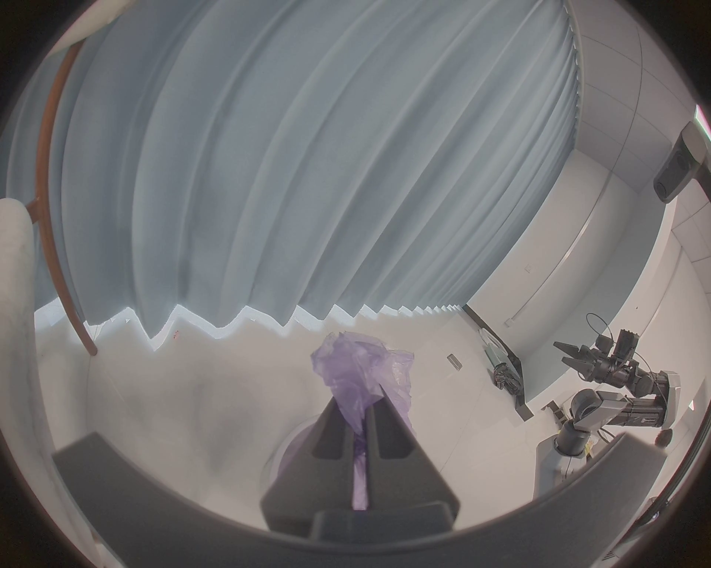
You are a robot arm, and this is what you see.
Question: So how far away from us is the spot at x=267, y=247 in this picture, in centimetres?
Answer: 47.1

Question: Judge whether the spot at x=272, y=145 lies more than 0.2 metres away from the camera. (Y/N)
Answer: Y

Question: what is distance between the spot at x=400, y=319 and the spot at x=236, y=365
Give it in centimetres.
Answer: 102.6

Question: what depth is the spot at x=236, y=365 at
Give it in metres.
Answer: 0.470

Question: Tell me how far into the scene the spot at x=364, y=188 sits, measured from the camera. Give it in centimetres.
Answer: 51.7

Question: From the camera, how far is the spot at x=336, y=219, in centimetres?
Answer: 44.3

